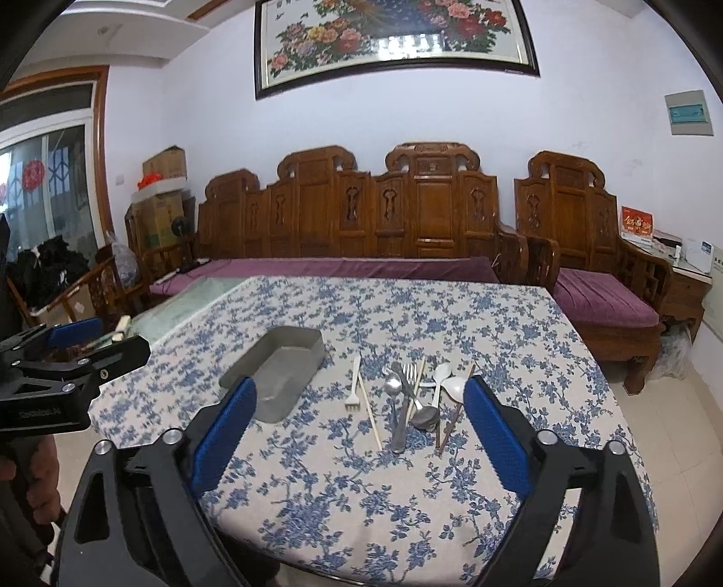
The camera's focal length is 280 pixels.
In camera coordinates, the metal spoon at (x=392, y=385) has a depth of 45.1cm.
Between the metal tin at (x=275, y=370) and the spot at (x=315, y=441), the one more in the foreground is the spot at (x=315, y=441).
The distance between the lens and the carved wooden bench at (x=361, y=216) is 151.8cm.
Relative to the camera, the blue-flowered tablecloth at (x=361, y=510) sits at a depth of 26.0cm.
